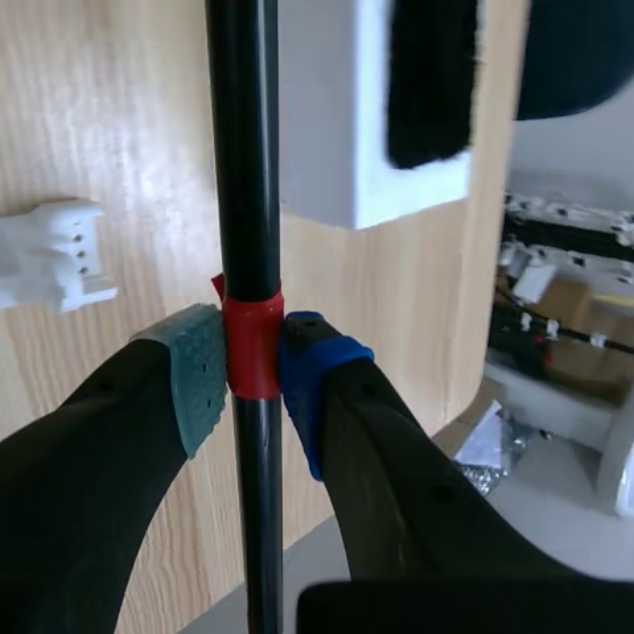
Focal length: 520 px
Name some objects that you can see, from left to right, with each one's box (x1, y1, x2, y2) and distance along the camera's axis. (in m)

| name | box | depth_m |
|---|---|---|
| white box | [279, 0, 472, 229] | 0.272 |
| black brush | [387, 0, 478, 169] | 0.271 |
| cardboard box | [432, 376, 506, 458] | 1.874 |
| cardboard box | [532, 277, 592, 330] | 2.084 |

